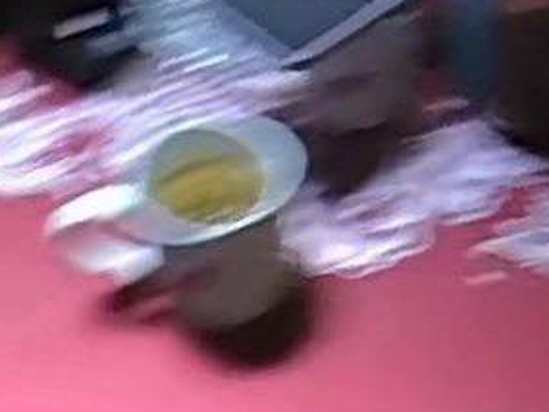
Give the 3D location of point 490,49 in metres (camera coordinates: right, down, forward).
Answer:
(0.127, -0.092, 0.754)

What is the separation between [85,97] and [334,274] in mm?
212

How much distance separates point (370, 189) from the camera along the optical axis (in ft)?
2.41

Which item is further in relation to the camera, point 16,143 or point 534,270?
point 16,143

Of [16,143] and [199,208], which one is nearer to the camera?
[199,208]

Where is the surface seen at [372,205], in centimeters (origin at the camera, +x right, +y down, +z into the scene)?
(5.5, 0.0, 72.4)

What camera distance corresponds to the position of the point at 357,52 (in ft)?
2.40

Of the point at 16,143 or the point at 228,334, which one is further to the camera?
the point at 16,143

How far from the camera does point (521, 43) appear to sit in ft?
2.43

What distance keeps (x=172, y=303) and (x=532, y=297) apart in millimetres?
189

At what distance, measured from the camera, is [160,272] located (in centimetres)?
68.4

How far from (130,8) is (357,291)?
255 millimetres

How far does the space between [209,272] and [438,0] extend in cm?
19.9

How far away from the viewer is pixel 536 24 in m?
0.74

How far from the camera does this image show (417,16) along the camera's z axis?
714 mm

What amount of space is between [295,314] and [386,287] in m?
0.05

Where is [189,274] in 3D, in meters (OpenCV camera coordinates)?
(-0.044, 0.035, 0.682)

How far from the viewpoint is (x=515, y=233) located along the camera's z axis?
0.70m

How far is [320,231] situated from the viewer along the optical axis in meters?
0.71

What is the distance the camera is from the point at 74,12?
83.0cm

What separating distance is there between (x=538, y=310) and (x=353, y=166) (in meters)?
0.14
